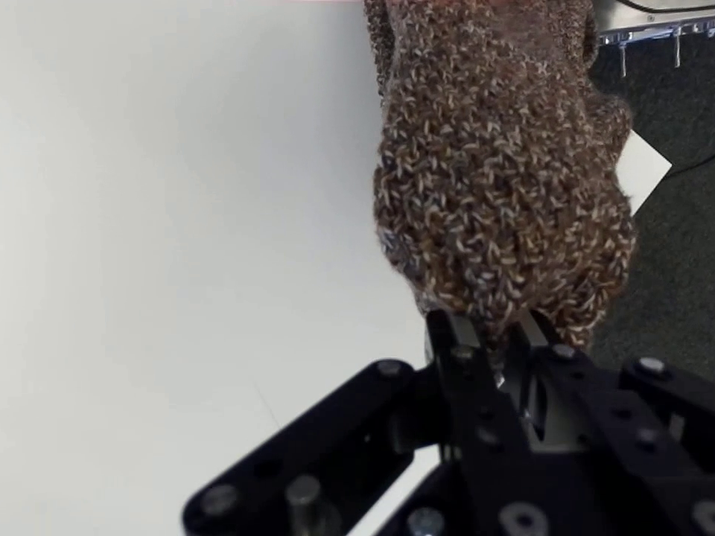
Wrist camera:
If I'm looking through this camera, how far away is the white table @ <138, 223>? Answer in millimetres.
538
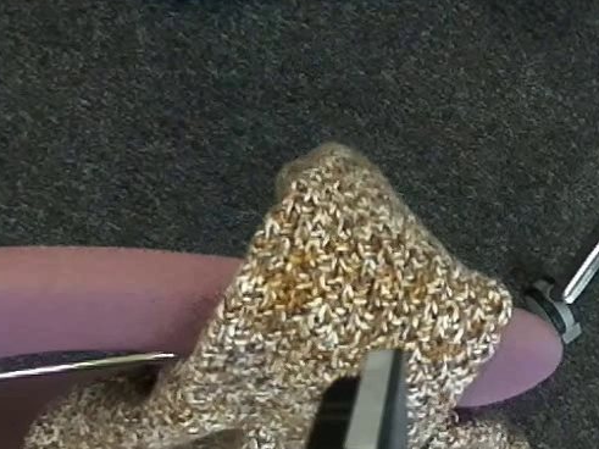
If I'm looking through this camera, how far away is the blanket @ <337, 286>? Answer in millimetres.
285
